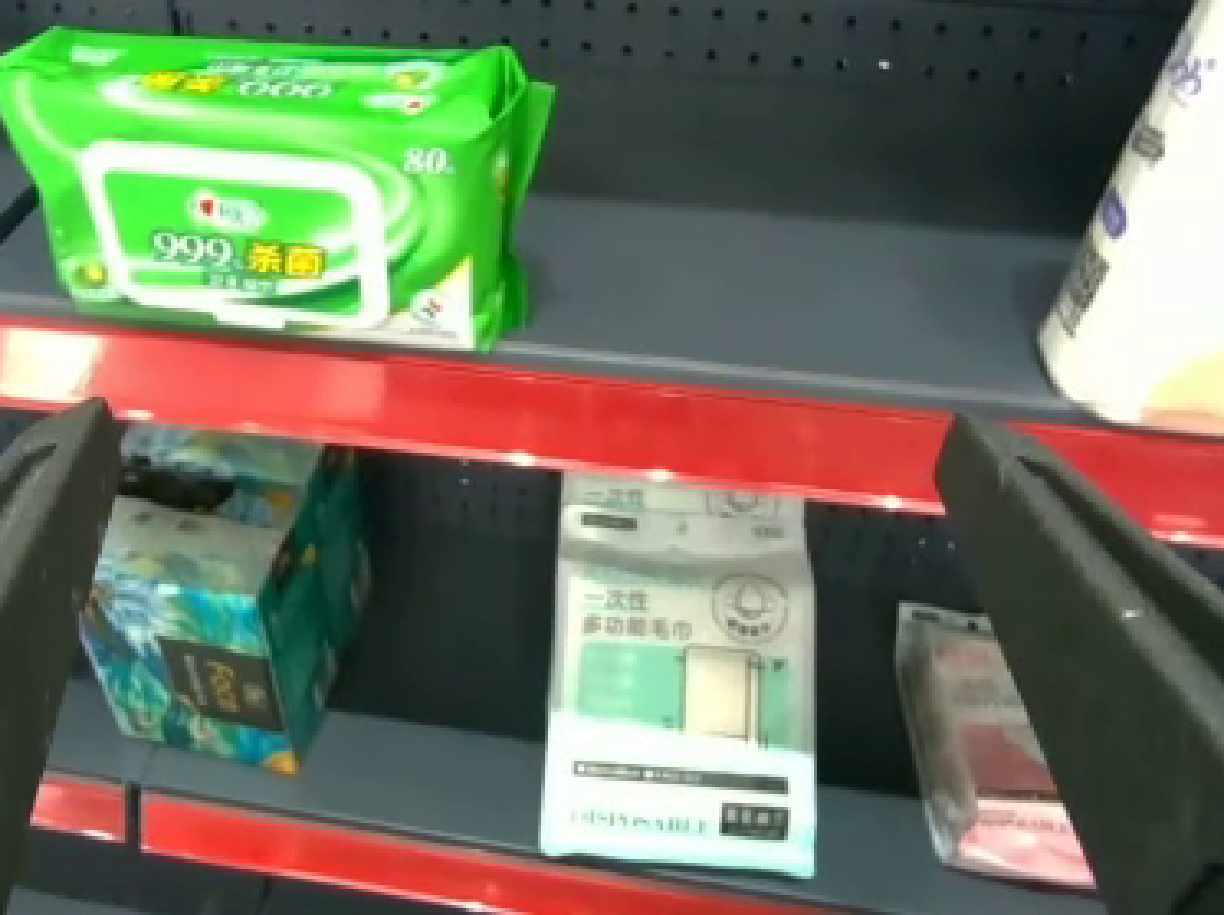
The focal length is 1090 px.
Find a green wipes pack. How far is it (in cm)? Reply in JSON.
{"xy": [283, 182], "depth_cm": 36.7}
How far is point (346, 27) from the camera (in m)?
0.62
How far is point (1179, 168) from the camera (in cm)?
34.8
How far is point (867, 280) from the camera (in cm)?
46.6
